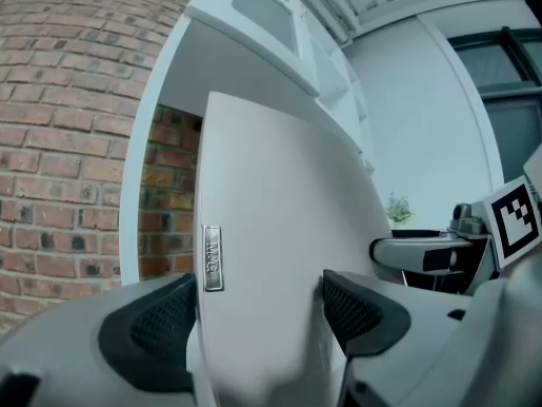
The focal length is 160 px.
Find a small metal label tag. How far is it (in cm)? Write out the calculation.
Position in the image: (214, 259)
Edge pixels: (211, 225), (213, 290)
Apparent span = √((213 − 211)² + (290 − 225)²) = 65 px
Physical span ≈ 3.1 cm
Depth = focal length × physical span / apparent span = 160 × 3.1 / 65 = 7.6 cm
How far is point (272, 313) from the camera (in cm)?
7.2
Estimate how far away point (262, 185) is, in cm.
9.7
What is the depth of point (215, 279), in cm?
6.8
